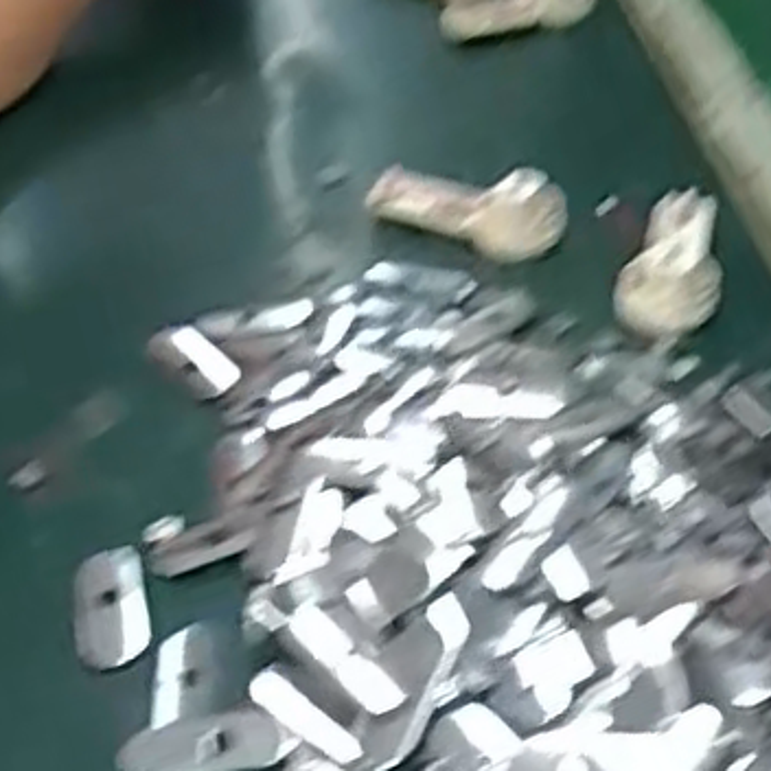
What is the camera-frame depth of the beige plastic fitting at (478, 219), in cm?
64.2
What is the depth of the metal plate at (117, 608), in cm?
46.9
